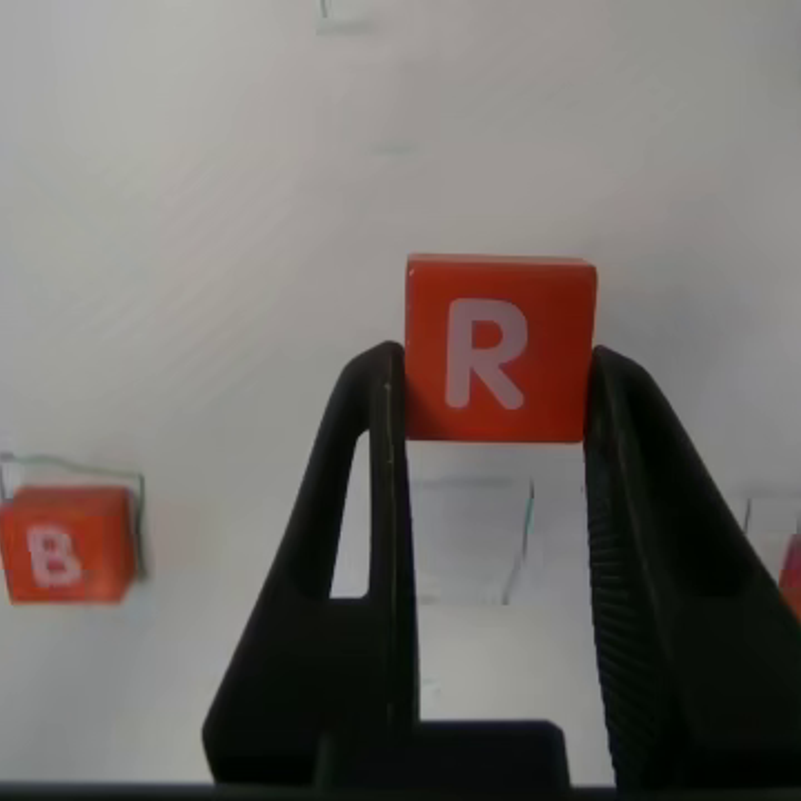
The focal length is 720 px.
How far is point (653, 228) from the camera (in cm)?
19.1
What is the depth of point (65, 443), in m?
0.201
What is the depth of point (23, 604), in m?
0.198
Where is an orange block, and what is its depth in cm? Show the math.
Position in the image: (63, 523)
Edges: (65, 488), (65, 601)
Size in pixels = 601 − 488 = 113 px
Real size ≈ 3.1 cm
Distance = focal length × real size ÷ size in pixels = 720 × 3.1 ÷ 113 = 19.8 cm
